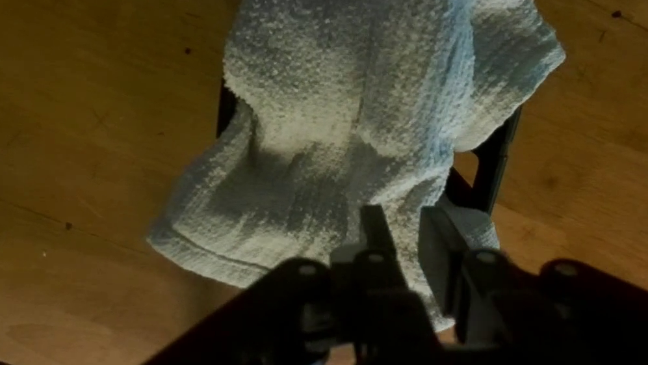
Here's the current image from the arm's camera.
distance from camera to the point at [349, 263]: 0.135 meters.
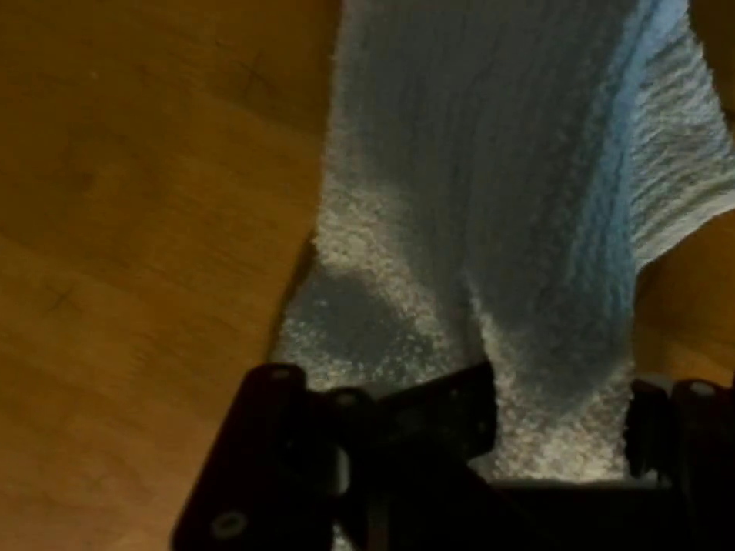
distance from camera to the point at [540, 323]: 0.143 meters.
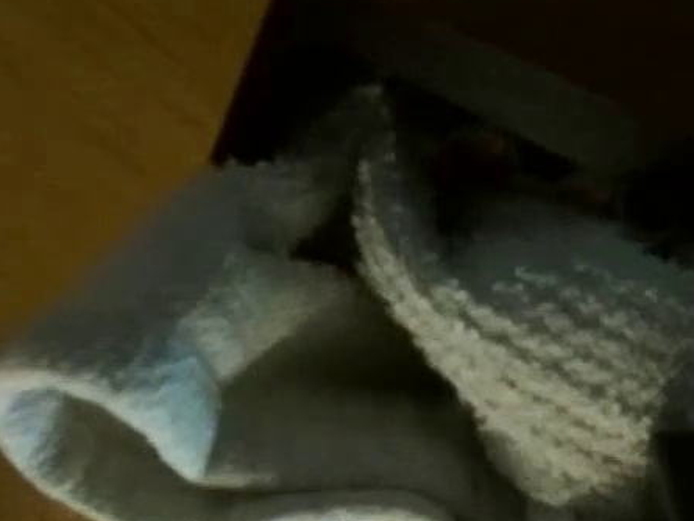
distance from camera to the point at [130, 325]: 0.169 meters.
